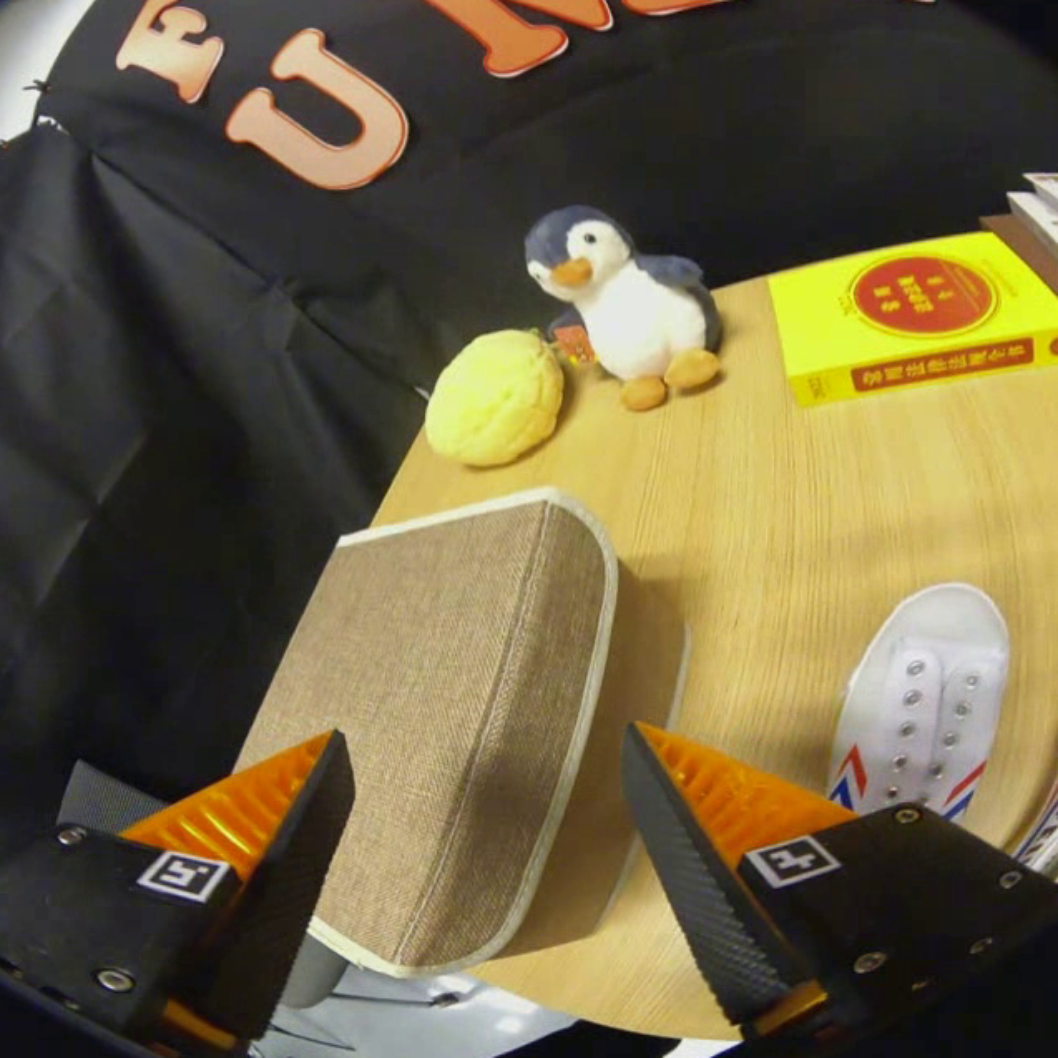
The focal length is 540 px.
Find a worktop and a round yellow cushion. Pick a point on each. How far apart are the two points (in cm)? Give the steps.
Worktop: pixel (809, 495), depth ≈ 33.5 cm
Round yellow cushion: pixel (494, 396), depth ≈ 54.3 cm
Offset across the image ≈ 25.1 cm
Depth offset = 54.3 - 33.5 = 20.8 cm
Distance = sqrt(offset across the image^2 + depth offset^2) = sqrt(25.1^2 + 20.8^2) = 32.6 cm
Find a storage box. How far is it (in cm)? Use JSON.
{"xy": [444, 711], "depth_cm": 21.4}
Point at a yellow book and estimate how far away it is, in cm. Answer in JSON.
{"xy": [917, 316], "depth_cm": 29.6}
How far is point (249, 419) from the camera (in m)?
1.041
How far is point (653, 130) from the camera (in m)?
0.464
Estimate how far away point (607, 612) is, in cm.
25.3
